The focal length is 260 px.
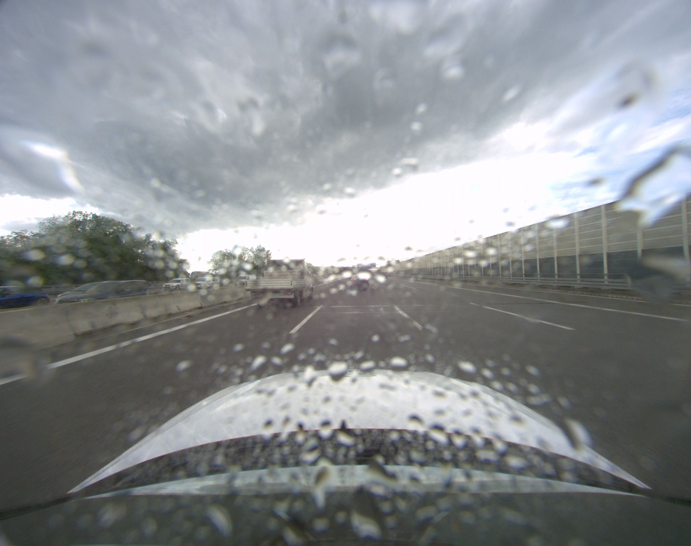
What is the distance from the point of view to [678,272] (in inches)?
498

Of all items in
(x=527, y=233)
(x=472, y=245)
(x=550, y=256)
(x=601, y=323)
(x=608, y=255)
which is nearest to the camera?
(x=601, y=323)

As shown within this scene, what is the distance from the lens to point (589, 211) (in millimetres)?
17504

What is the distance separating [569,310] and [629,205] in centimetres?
1108

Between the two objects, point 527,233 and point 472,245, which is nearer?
point 527,233

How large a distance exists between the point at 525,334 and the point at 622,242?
617 inches

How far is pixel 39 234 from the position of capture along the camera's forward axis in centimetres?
5942

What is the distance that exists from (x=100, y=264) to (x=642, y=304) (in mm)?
86261

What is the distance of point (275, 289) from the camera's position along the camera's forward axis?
9.35 meters

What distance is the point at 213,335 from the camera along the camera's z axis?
676cm

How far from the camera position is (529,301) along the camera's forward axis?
12.5 metres

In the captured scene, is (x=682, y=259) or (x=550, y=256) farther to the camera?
(x=550, y=256)

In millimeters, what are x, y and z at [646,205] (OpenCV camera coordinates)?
(16106, -3515, 14076)

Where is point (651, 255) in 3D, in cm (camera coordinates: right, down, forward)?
(1623, -83, 1394)

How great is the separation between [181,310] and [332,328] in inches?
281

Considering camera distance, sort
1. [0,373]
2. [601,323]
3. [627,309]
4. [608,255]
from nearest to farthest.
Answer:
[0,373] < [601,323] < [627,309] < [608,255]

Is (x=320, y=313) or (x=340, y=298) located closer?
(x=320, y=313)

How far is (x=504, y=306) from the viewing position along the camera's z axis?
421 inches

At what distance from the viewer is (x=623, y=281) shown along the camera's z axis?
1545cm

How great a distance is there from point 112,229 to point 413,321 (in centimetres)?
8065

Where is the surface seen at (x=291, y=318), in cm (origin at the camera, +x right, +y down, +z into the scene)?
(-201, 160, 881)

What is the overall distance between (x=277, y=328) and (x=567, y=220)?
884 inches

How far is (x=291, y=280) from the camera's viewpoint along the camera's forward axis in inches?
424
